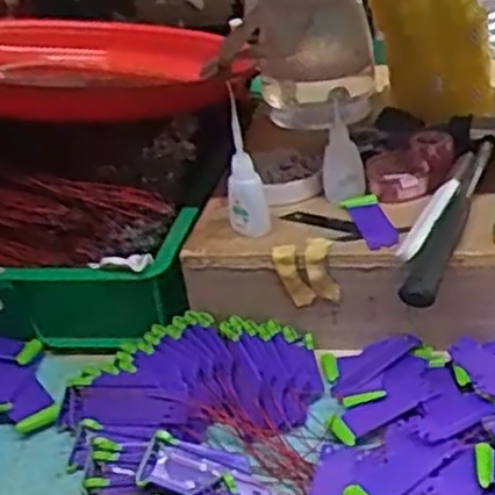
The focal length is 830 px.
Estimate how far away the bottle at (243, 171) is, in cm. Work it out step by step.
Edges: (227, 83), (263, 235)
True span ≈ 12.2 cm
Apparent span = √((263 - 227)² + (235 - 83)²) = 156 px
Depth = focal length · true span / apparent span = 830 · 12.2 / 156 = 64.9 cm
